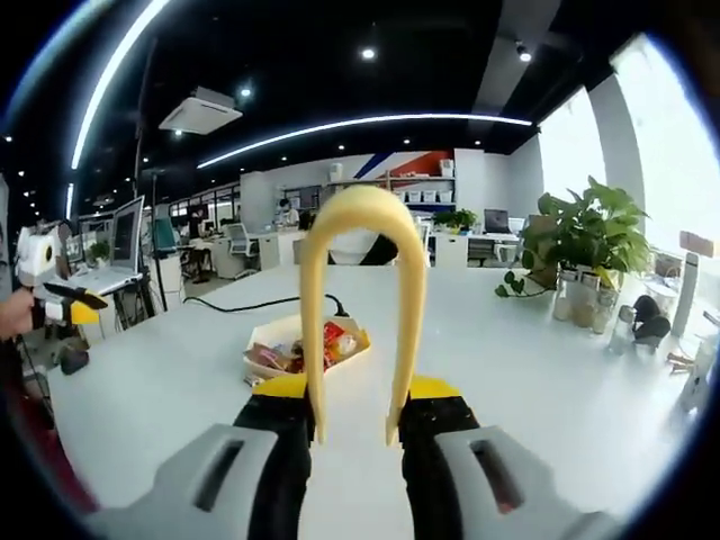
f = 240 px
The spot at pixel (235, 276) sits 12 feet from the camera.
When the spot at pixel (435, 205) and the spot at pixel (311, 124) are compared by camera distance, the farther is the spot at pixel (435, 205).
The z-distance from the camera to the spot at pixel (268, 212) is 18 feet.
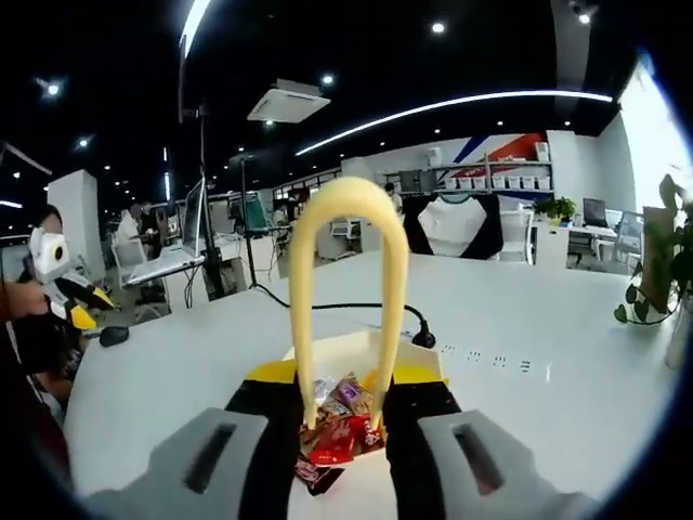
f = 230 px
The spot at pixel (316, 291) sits 2 feet from the camera.
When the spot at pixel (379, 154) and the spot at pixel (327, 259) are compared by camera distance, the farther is the spot at pixel (379, 154).
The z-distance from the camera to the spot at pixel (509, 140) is 11 feet.
